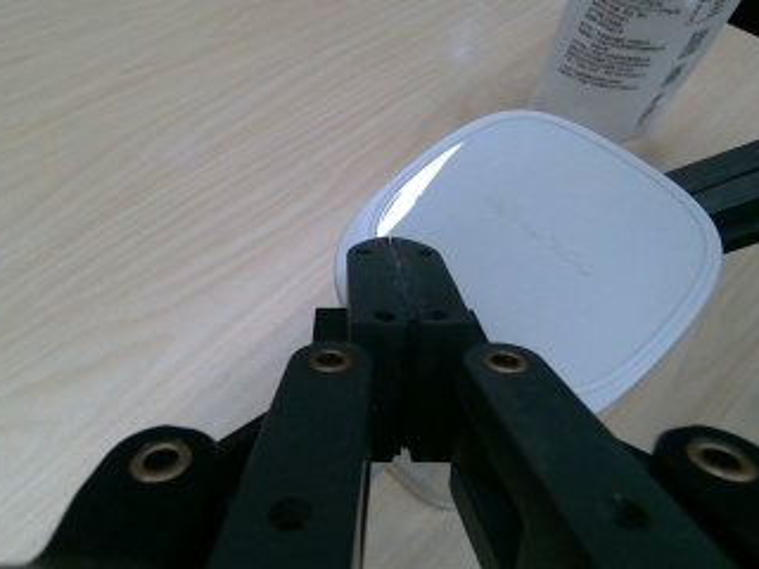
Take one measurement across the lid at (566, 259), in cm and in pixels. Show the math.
True size ≈ 7.1 cm
Endpoints: (392, 183), (694, 315)
Size in pixels = √((694 − 392)² + (315 − 183)²) = 330 px
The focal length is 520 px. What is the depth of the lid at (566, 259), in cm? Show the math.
Depth = focal length × true size ÷ size in pixels = 520 × 7.1 ÷ 330 = 11.2 cm
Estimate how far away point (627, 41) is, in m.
0.249
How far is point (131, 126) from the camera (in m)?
0.312
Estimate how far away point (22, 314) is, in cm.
23.7
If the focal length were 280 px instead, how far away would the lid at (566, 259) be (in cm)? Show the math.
Depth = focal length × true size ÷ size in pixels = 280 × 7.1 ÷ 330 = 6.0 cm
